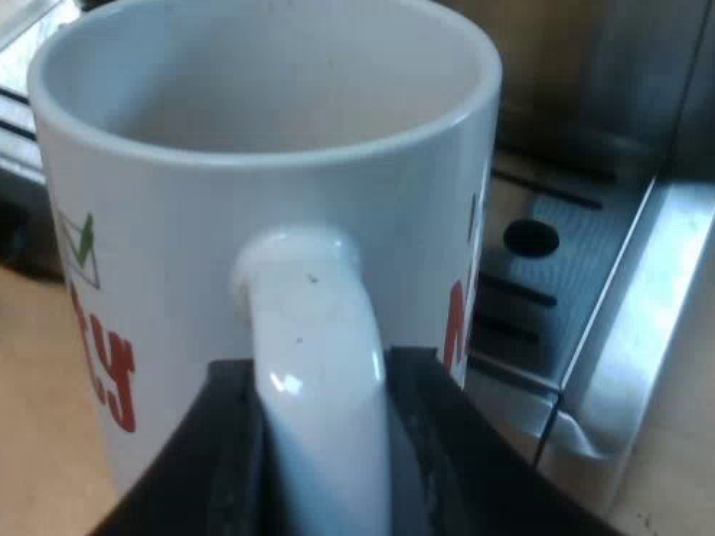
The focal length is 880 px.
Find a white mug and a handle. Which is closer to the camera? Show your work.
White mug: at (198, 190), depth ≈ 12.5 cm
Handle: at (320, 373), depth ≈ 10.1 cm
Compare the depths: 10.1 < 12.5
Closer: handle
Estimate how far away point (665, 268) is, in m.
0.302
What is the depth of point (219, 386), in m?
0.100
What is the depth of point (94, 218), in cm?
13.6
